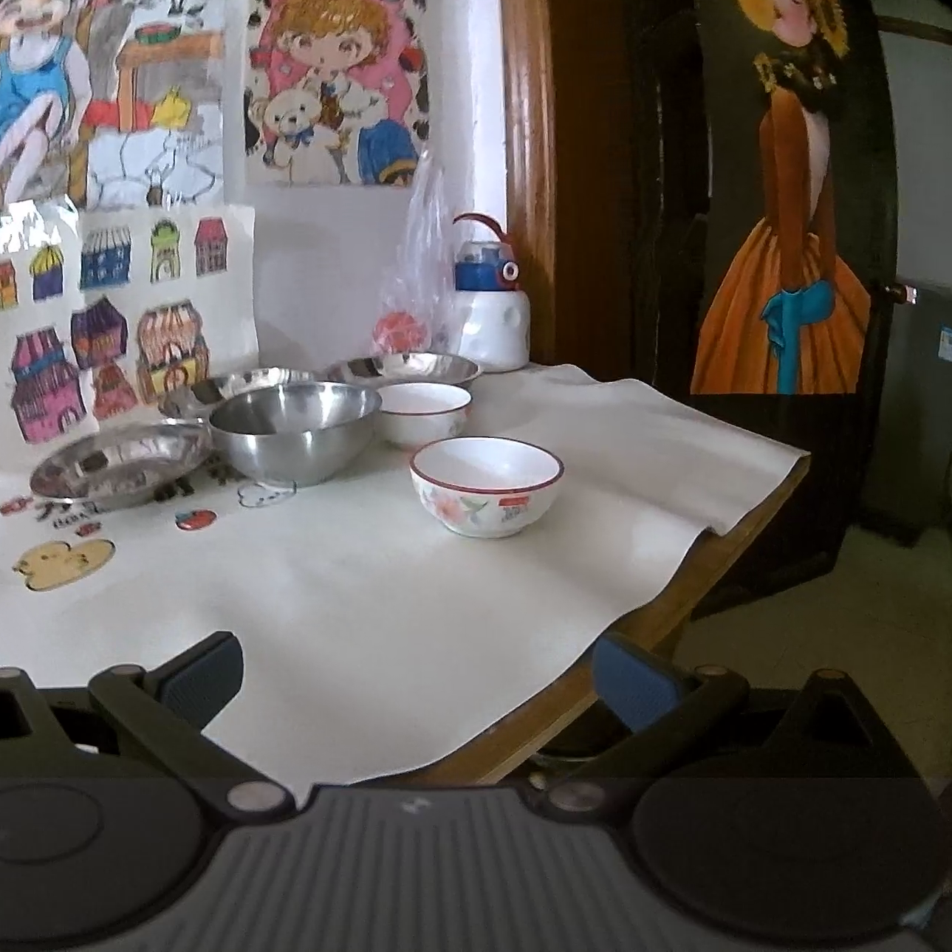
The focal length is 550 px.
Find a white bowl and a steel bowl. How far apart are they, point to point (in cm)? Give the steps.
White bowl: at (478, 470), depth ≈ 34.1 cm
Steel bowl: at (286, 436), depth ≈ 34.2 cm
Gap in the image plane ≈ 12.4 cm
Depth gap = 34.2 − 34.1 = 0.1 cm
Distance = √(gap in the image plane² + depth gap²) = √(12.4² + 0.1²) = 12.4 cm
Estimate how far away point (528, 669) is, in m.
0.219
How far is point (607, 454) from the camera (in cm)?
41.4
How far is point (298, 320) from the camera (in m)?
0.610
